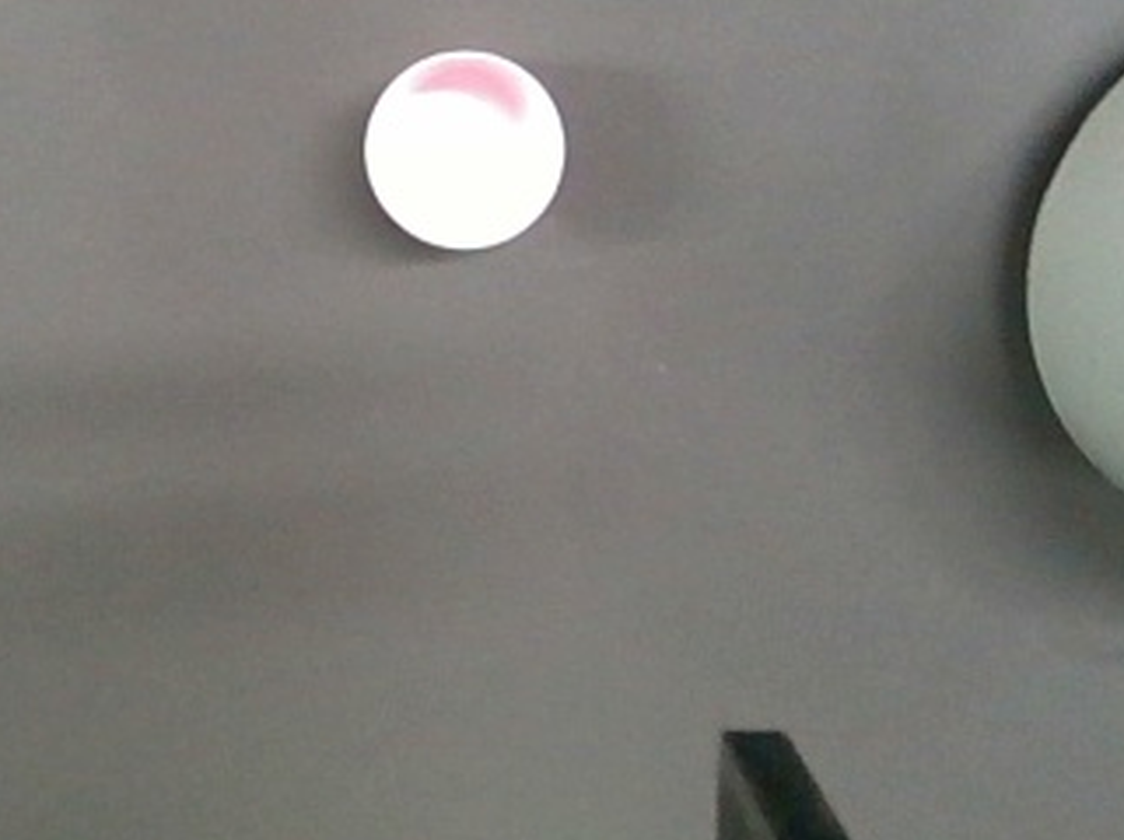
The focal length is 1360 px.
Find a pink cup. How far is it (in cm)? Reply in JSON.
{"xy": [470, 152], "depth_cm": 54.1}
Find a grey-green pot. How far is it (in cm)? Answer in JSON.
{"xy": [1111, 281], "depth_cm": 51.7}
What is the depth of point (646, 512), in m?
0.65
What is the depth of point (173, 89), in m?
0.60
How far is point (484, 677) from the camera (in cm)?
67.3
